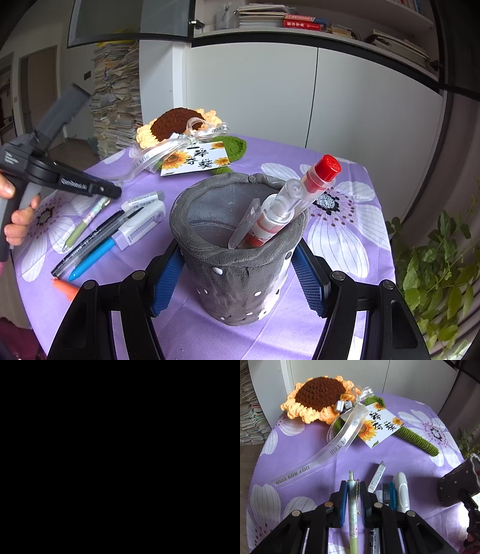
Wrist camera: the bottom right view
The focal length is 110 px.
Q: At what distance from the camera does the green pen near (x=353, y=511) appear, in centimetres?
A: 11.3
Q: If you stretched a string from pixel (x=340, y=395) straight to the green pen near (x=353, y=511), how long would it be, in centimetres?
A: 23.1
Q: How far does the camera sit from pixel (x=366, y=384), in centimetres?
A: 49.5
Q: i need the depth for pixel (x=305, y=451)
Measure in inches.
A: 7.2
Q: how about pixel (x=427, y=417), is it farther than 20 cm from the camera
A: Yep
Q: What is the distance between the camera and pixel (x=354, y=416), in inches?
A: 6.5
